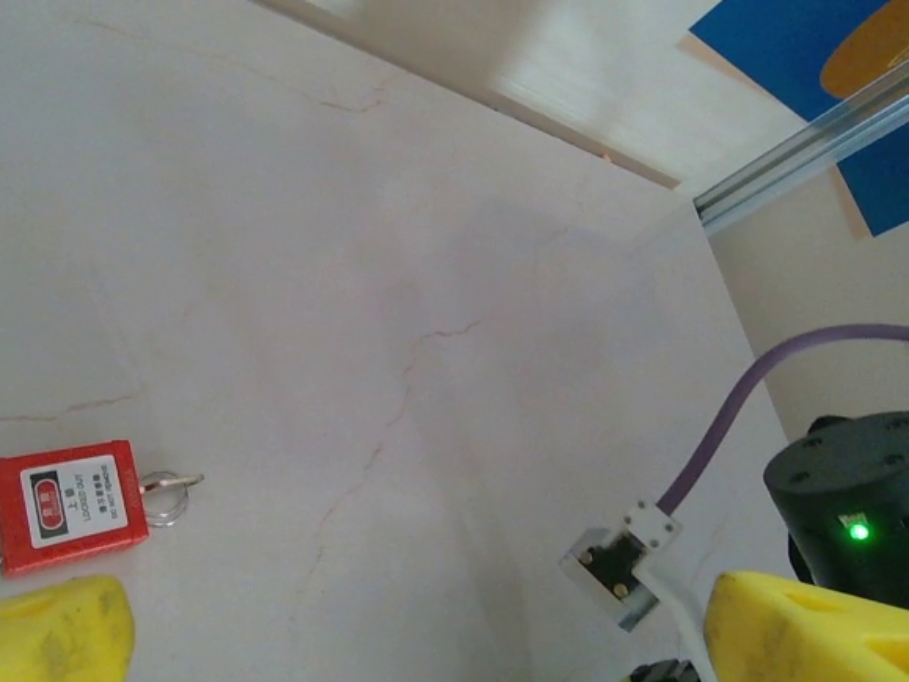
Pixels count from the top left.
left or right the black housing at (846, 503) - right
measured fingertip distance to the key at (168, 500) - 188mm
measured depth of the red padlock at (66, 513) - 211mm
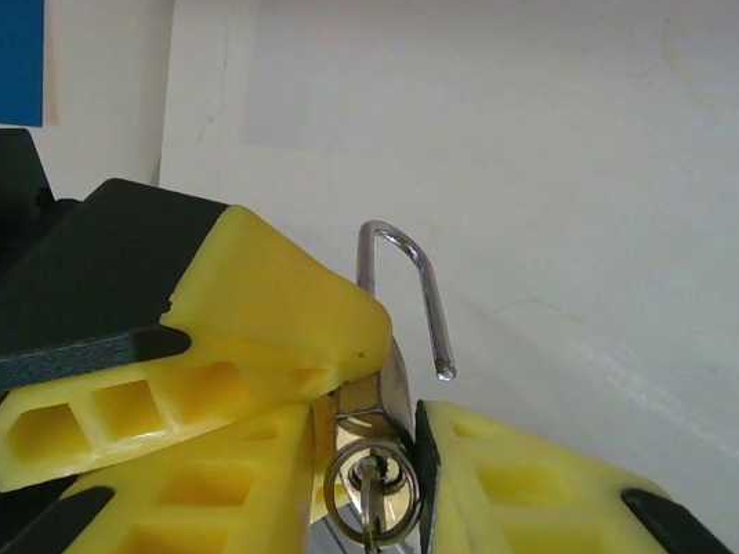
measured fingertip distance to the padlock at (384, 391) - 13mm
measured depth of the key at (372, 520) - 83mm
